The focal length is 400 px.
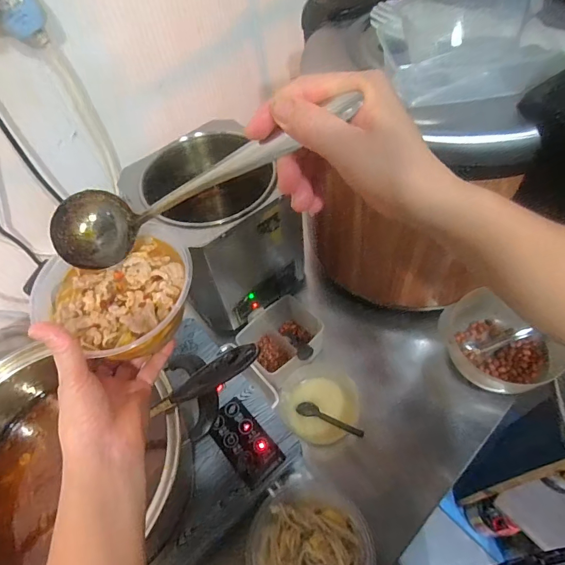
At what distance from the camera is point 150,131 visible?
68.1 cm

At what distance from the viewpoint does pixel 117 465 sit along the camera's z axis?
0.293m

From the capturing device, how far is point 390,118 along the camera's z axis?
0.225 m

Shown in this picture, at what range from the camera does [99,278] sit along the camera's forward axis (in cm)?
37.6

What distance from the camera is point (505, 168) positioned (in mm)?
396

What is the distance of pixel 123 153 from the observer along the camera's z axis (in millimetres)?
659

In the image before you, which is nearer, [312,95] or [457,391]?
[312,95]

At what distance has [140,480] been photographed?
302 millimetres

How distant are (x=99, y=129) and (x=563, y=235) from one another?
61.7 centimetres

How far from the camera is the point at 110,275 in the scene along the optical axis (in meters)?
0.375

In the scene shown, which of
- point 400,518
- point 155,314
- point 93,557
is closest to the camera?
point 93,557

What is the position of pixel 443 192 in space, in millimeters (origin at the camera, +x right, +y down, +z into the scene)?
(98, -55, 243)

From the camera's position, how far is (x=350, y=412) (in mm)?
570

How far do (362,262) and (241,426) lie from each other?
0.982ft

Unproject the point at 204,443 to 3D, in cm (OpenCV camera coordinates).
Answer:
(-10.4, 21.4, 53.0)

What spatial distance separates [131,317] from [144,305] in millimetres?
15

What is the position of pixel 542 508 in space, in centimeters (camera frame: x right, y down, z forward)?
(54.8, 47.6, 84.2)

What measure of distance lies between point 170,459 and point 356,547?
245 mm

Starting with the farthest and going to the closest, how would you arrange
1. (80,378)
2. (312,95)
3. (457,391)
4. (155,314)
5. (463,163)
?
(457,391) → (463,163) → (155,314) → (80,378) → (312,95)

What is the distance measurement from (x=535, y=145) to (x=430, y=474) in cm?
42.8

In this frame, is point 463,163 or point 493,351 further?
point 493,351

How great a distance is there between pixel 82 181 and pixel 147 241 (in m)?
0.309
